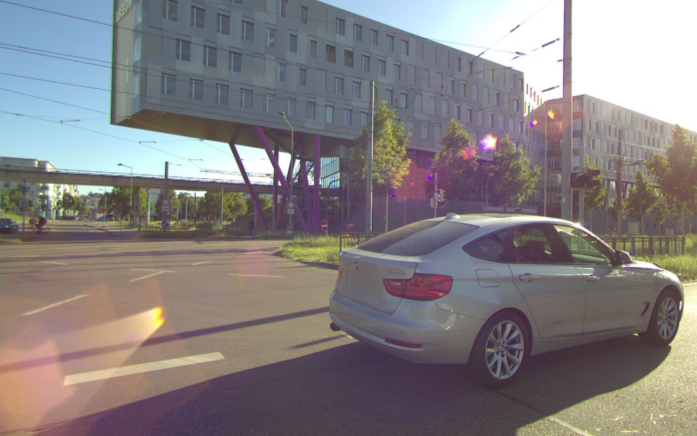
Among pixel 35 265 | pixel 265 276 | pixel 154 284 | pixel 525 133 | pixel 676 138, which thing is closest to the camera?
pixel 154 284

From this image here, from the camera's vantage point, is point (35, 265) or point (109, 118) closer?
point (35, 265)

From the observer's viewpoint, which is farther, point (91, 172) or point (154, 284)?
point (91, 172)

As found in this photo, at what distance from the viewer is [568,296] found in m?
4.11

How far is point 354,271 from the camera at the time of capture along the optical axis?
3.09m

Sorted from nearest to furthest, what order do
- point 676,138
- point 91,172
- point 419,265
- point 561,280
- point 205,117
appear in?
1. point 419,265
2. point 561,280
3. point 676,138
4. point 205,117
5. point 91,172

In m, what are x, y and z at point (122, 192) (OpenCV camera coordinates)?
(-37.72, -4.13, 68.60)

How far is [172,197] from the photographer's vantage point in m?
36.8

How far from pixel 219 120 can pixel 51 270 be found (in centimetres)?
3943

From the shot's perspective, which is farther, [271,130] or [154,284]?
[271,130]

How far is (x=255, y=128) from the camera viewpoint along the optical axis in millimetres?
47261

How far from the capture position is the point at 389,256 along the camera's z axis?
3.22m

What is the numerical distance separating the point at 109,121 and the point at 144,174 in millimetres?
13517

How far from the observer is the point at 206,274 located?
955 centimetres

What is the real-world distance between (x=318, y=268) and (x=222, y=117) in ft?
149

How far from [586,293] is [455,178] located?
43.4m

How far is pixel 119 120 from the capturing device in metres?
47.8

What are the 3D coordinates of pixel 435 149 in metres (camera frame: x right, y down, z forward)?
(10.92, -8.31, 51.30)

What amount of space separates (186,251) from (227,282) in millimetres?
8179

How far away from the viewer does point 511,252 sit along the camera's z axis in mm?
3919

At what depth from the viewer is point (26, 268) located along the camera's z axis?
10101 millimetres

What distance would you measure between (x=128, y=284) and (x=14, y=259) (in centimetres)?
636

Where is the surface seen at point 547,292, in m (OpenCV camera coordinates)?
(1.92, 0.69, 3.93)
